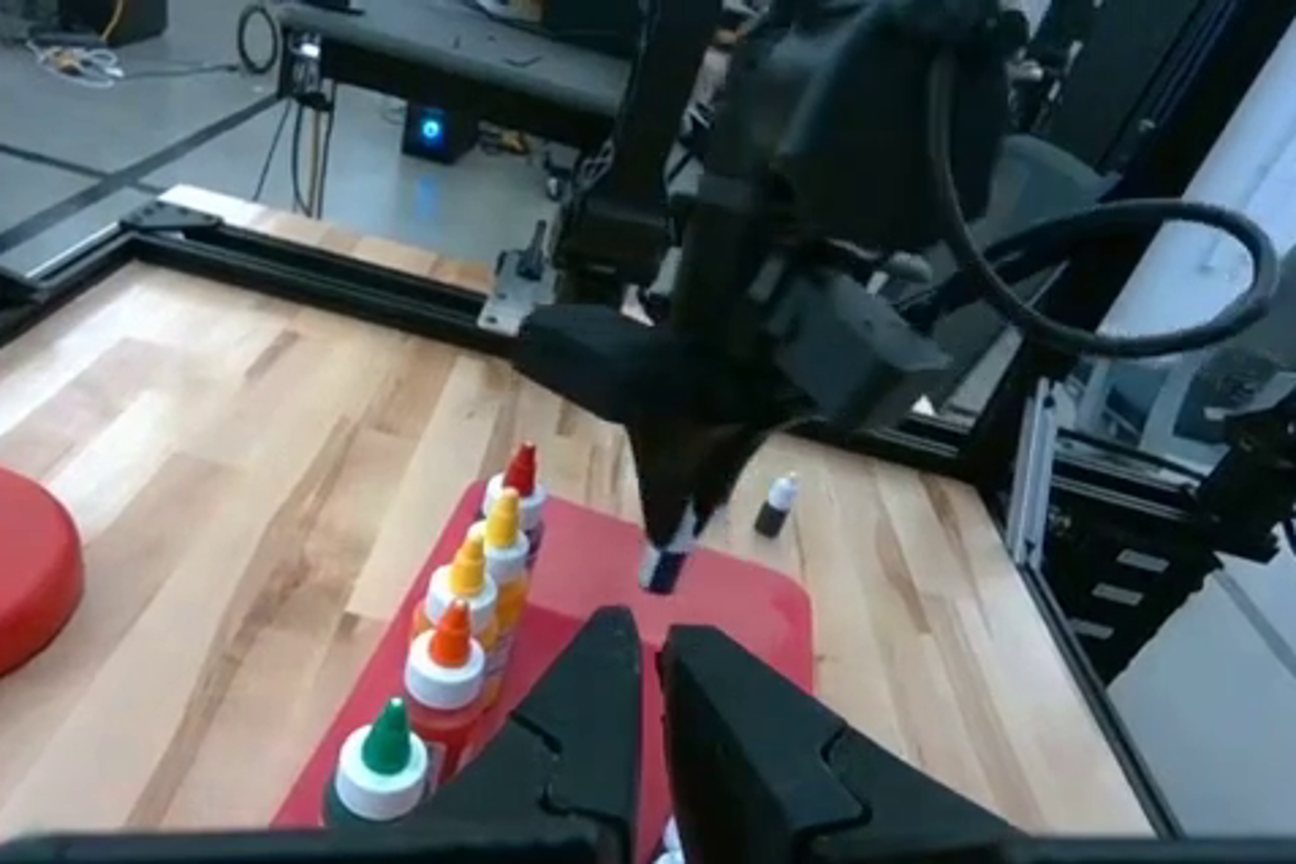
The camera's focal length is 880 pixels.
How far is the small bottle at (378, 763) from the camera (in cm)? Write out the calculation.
Actual size ≈ 2.7 cm
Opposite edges: (338, 763), (427, 763)
Size in pixels = 427 - 338 = 89 px
Distance = focal length · actual size / size in pixels = 880 · 2.7 / 89 = 26.7 cm
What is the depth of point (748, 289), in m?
0.321
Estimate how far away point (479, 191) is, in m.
3.538
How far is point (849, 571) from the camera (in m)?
0.599
